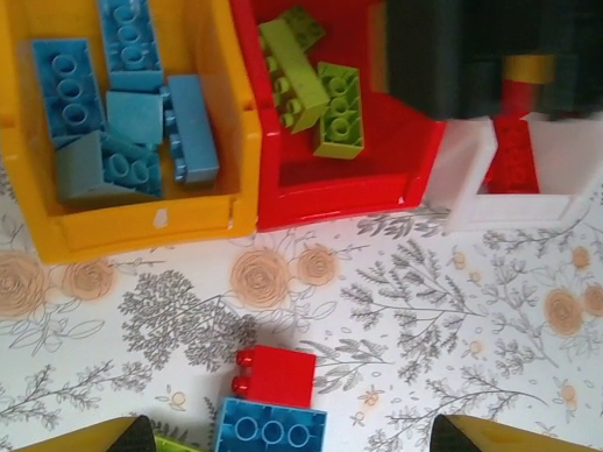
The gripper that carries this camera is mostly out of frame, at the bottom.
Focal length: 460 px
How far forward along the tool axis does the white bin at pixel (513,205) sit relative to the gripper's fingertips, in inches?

Approximately 9.7 in.

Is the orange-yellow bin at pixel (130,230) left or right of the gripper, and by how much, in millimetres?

It comes to 86 mm left.

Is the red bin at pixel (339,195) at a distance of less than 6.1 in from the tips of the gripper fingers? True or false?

False

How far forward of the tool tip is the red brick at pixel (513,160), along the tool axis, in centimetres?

Close to 29.3 cm.

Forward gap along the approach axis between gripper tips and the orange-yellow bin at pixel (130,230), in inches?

6.4 in forward.

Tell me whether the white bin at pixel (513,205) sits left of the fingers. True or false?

False

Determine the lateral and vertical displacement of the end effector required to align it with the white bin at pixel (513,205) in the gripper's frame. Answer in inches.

You'd move 6.4 in right and 1.1 in down.

